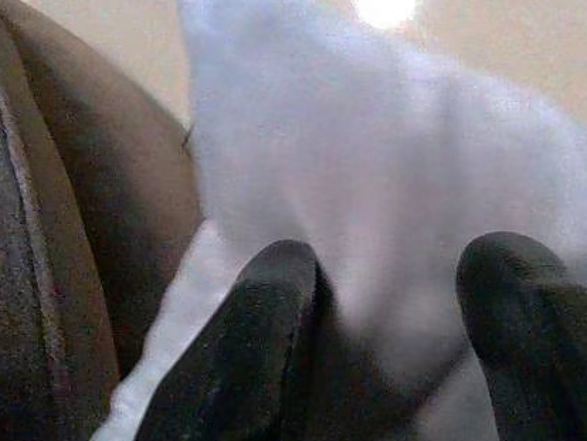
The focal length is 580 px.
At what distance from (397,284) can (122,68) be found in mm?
465

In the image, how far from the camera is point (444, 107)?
10.1cm

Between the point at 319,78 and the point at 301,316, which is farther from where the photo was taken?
the point at 319,78

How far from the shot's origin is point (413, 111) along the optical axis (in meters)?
0.10

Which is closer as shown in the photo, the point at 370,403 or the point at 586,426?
the point at 586,426

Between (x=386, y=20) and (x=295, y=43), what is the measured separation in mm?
323

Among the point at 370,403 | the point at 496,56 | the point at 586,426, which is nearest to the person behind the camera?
the point at 586,426

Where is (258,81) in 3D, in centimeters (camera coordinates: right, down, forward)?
(-0.6, -2.6, 10.7)

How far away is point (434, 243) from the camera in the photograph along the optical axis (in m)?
0.10

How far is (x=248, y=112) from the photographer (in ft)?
0.36

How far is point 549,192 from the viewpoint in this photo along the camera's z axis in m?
0.10

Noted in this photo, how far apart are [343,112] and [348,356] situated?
4.3 cm

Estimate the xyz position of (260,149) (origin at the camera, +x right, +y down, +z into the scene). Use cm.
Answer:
(-0.6, -1.3, 10.8)

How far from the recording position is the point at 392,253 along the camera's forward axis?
10.2 centimetres

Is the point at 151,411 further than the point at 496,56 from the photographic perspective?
No

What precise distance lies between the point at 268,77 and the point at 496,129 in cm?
4.3

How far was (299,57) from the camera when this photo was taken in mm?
100

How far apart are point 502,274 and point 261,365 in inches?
1.58

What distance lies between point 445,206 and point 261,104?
0.128 feet

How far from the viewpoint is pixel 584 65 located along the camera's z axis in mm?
321

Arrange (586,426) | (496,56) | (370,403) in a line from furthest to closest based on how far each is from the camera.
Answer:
(496,56) → (370,403) → (586,426)

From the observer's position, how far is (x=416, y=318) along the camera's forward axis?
0.10 metres

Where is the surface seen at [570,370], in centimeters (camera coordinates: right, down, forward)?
(3.1, 1.7, 6.2)
